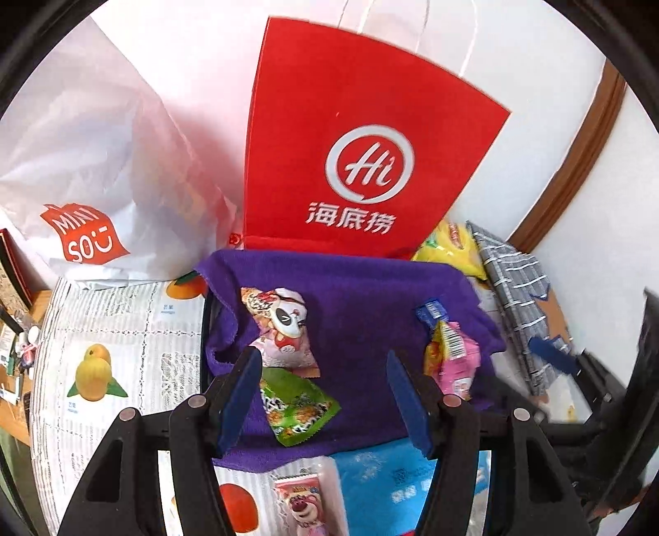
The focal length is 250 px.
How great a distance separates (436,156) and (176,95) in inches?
11.73

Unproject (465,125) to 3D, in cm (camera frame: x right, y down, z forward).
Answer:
(12.9, -14.7, 17.1)

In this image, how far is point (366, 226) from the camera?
10.75 inches

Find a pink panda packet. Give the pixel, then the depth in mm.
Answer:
(281, 330), 198 mm

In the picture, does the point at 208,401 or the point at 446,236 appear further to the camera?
the point at 446,236

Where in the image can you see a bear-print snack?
(305, 507)

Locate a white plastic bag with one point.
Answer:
(94, 165)

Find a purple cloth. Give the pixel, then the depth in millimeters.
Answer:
[362, 313], 299 millimeters

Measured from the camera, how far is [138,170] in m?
0.136

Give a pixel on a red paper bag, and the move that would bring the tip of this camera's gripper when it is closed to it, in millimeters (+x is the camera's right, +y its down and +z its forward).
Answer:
(358,165), offset (30, -144, 78)

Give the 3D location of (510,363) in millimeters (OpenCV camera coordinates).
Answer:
(298, 123, 313)

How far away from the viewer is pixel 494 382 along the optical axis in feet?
0.800

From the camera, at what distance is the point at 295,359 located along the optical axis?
0.216m

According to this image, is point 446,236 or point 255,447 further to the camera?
point 446,236

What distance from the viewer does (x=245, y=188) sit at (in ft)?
0.700

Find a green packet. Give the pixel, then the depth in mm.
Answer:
(296,406), 180 mm

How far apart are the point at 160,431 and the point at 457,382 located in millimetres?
248

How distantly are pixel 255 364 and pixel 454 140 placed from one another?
24.4cm

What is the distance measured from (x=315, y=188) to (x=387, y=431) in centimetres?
23.4

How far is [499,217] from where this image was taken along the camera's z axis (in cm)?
48.5

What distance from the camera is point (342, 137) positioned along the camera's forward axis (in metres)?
0.185

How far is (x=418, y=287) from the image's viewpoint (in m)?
0.338
